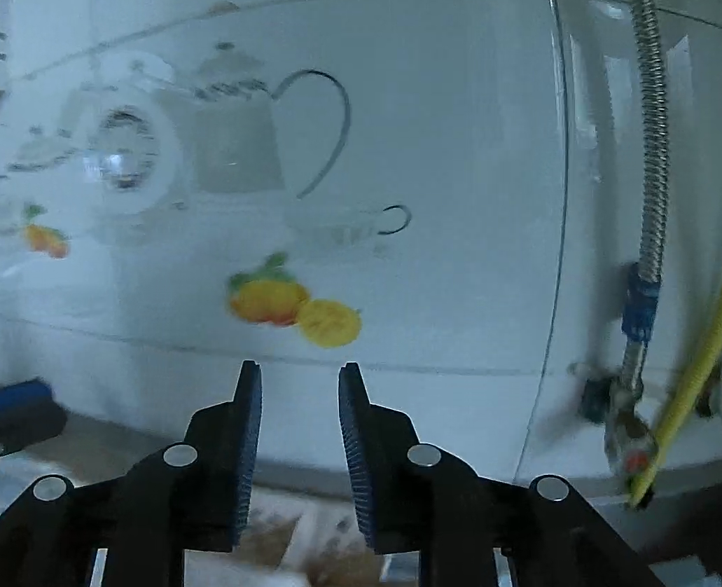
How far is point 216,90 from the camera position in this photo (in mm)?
250

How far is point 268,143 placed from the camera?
0.259m

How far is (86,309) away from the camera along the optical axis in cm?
33.8

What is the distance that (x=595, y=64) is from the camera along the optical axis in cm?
20.8

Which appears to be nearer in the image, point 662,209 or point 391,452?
point 391,452

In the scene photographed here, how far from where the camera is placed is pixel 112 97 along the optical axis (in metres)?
0.260

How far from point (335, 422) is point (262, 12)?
11.85 inches

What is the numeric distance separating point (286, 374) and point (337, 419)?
5.4 cm

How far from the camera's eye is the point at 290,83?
0.797 ft

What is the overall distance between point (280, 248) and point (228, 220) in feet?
0.137

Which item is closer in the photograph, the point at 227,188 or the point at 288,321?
the point at 227,188

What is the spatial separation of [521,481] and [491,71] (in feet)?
1.021

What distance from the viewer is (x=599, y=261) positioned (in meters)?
0.252

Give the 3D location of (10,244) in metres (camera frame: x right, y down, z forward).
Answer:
(-0.354, -0.045, 0.330)

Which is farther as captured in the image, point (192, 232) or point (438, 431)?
point (438, 431)

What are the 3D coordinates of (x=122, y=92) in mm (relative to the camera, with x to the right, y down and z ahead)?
(-172, -149, 258)

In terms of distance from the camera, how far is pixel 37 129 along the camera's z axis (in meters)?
0.278

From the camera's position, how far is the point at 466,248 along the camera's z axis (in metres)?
0.265

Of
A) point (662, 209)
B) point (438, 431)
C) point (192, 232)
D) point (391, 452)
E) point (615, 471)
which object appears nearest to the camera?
point (391, 452)

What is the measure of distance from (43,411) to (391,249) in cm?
21.7

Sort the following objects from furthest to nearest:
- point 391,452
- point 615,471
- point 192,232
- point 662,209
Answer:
point 192,232
point 615,471
point 662,209
point 391,452

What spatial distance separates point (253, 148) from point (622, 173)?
24.0 centimetres

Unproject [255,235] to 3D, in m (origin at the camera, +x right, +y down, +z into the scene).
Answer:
(-0.071, -0.040, 0.284)
